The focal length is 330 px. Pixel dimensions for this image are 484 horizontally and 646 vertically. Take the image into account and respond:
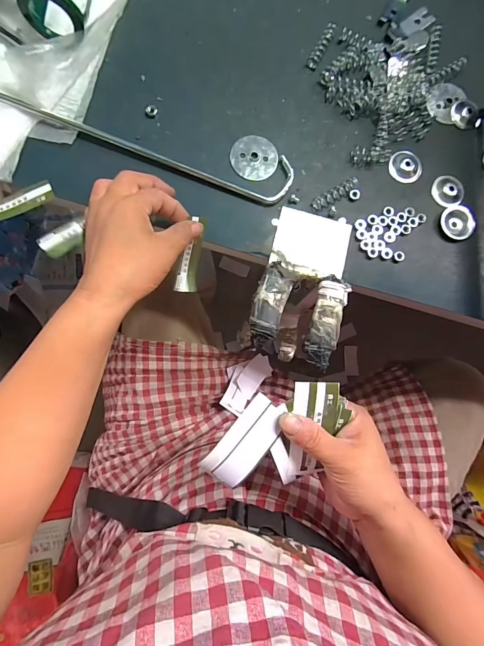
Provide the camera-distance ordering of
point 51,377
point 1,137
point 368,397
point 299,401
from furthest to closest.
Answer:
point 368,397 > point 1,137 > point 299,401 > point 51,377

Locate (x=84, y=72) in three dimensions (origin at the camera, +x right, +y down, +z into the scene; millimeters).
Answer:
(-155, -246, 325)

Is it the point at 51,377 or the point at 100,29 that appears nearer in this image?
the point at 51,377

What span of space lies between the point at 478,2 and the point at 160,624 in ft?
2.07

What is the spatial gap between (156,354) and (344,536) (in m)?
0.29

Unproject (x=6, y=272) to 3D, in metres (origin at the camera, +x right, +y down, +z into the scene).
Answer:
(-0.441, -0.095, 0.619)

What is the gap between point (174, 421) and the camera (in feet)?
1.41

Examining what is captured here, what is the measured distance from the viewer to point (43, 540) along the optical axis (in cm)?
78.5

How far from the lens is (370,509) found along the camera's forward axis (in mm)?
241

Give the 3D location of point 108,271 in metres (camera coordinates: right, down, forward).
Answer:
(-0.096, -0.037, 0.237)

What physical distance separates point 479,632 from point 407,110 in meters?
0.46

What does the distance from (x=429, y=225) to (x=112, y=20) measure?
1.237 ft

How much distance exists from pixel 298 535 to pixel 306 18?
52.1 cm

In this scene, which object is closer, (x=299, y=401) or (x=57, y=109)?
(x=299, y=401)

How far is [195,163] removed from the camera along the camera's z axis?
1.070 feet

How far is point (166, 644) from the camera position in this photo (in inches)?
6.22

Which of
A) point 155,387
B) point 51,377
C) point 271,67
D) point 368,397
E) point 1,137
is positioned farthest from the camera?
point 368,397

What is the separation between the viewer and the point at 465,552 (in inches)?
29.55

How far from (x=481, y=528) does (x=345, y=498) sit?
0.72 metres

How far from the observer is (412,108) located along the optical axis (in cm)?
34.3

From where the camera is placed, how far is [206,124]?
330 millimetres

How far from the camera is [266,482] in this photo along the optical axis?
1.083 ft
